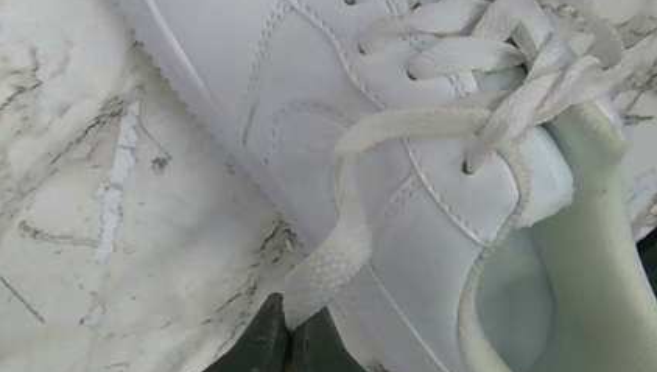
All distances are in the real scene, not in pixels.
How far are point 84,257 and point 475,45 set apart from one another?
0.495ft

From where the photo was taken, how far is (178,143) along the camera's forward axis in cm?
24.1

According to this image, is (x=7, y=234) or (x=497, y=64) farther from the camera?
(x=7, y=234)

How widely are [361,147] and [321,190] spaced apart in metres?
0.03

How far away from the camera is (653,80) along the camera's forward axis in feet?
1.00

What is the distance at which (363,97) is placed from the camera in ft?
0.57

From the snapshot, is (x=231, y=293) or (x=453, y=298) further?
(x=231, y=293)

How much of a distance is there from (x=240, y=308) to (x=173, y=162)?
2.38 inches

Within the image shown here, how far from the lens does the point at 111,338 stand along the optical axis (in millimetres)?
239

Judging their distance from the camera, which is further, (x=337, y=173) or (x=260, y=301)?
(x=260, y=301)

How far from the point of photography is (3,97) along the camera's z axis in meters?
0.22

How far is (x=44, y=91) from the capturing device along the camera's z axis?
22.5 cm

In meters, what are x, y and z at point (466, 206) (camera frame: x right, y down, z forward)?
(0.033, 0.005, 0.164)

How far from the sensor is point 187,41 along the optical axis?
0.20 m

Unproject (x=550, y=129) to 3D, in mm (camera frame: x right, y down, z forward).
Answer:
(57, -14, 175)

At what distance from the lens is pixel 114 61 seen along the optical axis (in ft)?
0.76

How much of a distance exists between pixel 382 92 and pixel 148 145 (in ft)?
0.33
